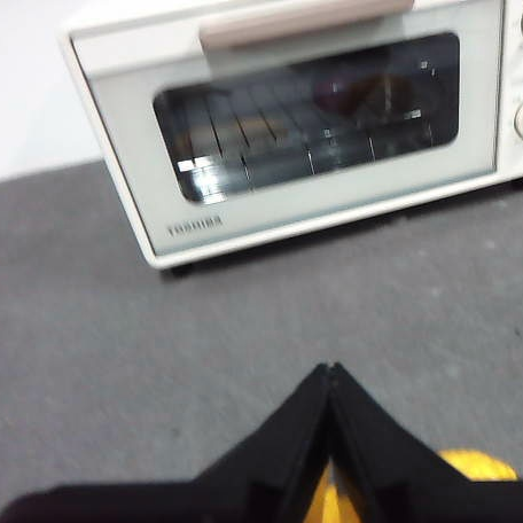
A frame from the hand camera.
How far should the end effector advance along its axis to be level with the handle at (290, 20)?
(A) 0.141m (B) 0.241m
B
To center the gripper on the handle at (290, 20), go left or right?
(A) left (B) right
A
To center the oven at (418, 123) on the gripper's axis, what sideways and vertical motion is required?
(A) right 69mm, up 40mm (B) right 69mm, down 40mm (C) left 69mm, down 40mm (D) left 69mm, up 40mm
A
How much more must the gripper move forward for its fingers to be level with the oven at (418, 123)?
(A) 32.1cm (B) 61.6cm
A
